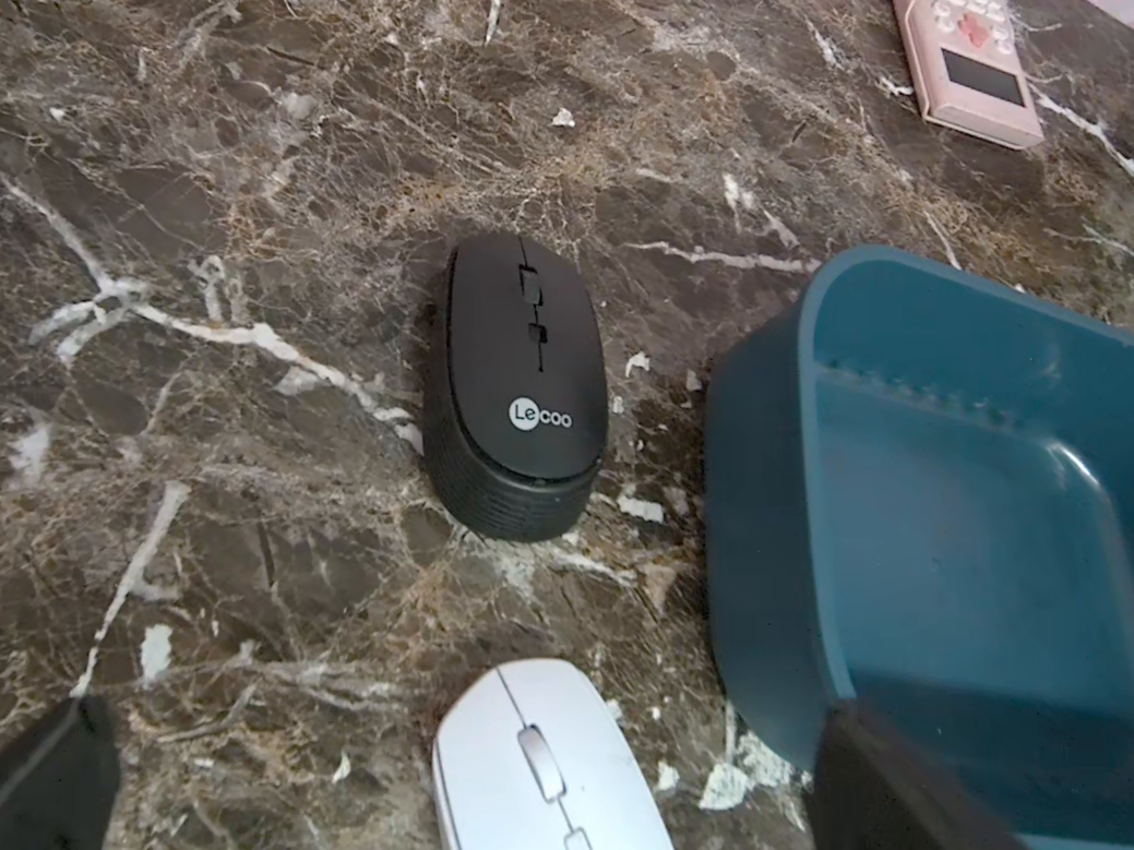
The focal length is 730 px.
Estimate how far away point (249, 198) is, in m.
0.245
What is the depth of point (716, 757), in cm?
23.4
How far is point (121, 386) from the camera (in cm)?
21.1
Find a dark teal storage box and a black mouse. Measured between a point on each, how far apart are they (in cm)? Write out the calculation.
Dark teal storage box: pixel (1016, 548), depth ≈ 30.5 cm
Black mouse: pixel (514, 384), depth ≈ 22.2 cm
Gap in the image plane ≈ 22.8 cm
Depth gap = 30.5 - 22.2 = 8.3 cm
Distance = √(gap in the image plane² + depth gap²) = √(22.8² + 8.3²) = 24.3 cm
